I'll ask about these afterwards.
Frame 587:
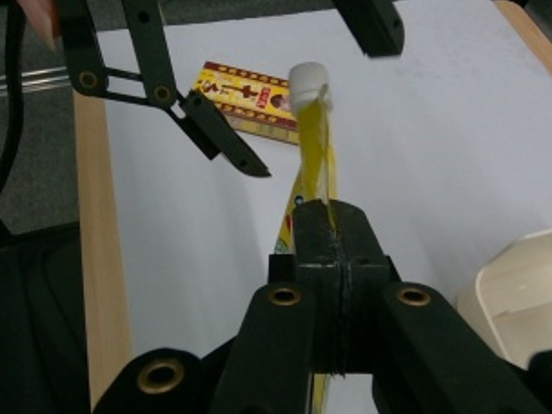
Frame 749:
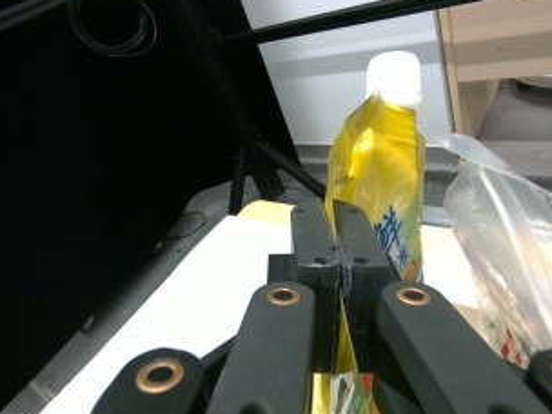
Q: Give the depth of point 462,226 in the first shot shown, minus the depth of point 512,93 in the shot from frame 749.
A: -1319 mm
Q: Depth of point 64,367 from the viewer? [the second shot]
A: about 1426 mm
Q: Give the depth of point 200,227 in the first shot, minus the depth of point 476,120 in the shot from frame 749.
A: -1186 mm
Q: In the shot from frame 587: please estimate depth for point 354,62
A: about 445 mm
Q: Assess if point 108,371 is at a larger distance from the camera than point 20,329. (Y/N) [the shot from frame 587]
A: N
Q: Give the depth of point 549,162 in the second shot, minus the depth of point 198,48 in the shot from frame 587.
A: 852 mm
